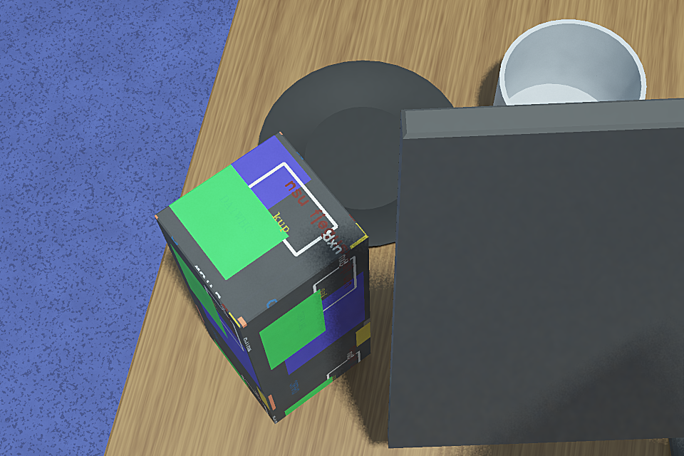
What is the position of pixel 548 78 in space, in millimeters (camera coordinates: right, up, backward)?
(142, 103, -740)

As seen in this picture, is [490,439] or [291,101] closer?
[490,439]

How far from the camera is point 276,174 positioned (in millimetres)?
518

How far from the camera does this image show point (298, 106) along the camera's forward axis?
737 millimetres

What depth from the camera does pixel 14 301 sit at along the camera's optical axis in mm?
1443

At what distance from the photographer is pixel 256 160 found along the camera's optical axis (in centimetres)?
52.2

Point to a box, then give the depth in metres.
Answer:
(274, 273), 0.498 metres

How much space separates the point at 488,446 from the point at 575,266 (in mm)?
339

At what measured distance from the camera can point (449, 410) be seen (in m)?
0.499

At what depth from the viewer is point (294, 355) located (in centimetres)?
57.5

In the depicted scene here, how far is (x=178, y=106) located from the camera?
1556mm

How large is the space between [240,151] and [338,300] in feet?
0.716

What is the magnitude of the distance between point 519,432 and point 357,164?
0.245 metres

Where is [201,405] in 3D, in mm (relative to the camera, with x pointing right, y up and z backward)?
(-87, -110, -667)

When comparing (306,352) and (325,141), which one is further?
(325,141)

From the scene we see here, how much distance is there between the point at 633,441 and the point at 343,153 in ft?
0.865

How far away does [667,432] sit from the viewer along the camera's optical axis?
1.825 feet

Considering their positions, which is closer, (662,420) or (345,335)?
(662,420)
